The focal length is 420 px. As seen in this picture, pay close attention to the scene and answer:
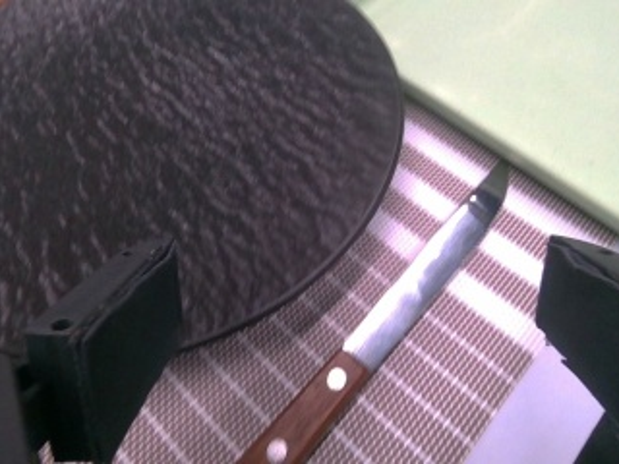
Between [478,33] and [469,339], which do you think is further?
[478,33]

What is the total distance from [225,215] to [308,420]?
3.05 inches

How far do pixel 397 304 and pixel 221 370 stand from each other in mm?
66

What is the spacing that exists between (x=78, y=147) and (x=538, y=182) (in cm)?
19.2

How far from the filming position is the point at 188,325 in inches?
5.11

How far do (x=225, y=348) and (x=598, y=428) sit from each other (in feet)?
0.409

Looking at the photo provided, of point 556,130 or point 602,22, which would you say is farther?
point 602,22

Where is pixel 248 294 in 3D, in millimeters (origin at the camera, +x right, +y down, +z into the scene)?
(-19, 20, 134)

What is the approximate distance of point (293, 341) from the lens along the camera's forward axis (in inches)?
5.83

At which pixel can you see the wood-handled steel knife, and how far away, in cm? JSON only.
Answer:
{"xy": [387, 323], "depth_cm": 14.9}

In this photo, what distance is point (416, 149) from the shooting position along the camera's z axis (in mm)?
183

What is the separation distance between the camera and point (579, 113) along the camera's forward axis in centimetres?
18.5

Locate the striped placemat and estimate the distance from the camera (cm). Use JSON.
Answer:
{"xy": [443, 385], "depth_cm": 13.9}

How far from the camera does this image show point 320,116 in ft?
0.577

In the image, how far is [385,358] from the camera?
0.144m

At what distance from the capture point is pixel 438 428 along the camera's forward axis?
134 millimetres

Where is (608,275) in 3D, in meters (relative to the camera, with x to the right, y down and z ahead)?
(0.056, 0.008, 0.077)

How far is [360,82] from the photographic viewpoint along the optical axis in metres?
0.177

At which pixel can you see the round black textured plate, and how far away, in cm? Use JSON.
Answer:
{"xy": [144, 145], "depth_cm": 17.8}

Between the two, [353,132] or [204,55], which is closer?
[353,132]
